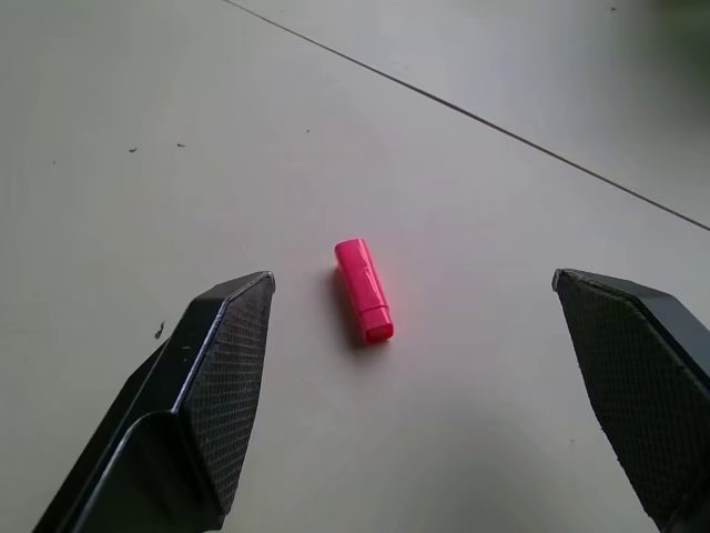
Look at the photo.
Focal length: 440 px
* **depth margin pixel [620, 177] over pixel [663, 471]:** 10.2 cm.
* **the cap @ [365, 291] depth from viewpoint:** 12.9 cm.
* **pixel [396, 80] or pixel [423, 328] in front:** Pixel [423, 328].
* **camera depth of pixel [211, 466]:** 6.4 cm.
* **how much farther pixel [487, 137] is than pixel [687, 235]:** 3.6 cm.
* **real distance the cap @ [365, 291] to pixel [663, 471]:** 8.1 cm.
